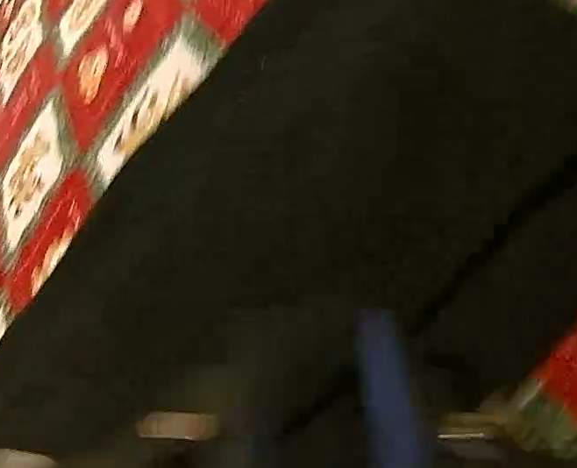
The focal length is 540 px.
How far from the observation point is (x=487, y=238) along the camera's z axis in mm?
121

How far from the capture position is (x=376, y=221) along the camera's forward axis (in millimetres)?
138

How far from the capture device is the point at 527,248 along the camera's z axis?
0.118 meters

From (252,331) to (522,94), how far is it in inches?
3.87

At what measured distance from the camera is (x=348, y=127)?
0.143 metres

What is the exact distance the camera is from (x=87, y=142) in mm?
265

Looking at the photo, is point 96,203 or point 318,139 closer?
point 318,139

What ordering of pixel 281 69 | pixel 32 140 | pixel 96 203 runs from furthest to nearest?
1. pixel 32 140
2. pixel 96 203
3. pixel 281 69

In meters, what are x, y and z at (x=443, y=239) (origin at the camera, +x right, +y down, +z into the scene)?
(0.037, 0.002, 0.128)

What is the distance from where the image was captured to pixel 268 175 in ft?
0.522

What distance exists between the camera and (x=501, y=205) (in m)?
0.119

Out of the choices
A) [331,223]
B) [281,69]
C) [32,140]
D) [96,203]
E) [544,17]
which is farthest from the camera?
[32,140]

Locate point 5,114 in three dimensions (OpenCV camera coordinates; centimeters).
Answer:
(-23.7, -9.4, 39.9)

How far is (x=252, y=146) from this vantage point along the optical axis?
0.166 m

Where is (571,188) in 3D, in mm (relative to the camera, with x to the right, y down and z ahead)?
(64, -9, 111)

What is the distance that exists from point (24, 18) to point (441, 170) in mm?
492

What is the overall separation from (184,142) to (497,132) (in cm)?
11.5

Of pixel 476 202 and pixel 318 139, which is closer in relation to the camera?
pixel 476 202

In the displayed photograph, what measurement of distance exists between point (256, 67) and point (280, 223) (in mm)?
60

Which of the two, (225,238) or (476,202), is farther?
(225,238)

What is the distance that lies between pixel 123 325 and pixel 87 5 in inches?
10.03

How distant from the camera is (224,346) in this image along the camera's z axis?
16.5cm

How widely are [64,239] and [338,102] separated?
0.172 meters
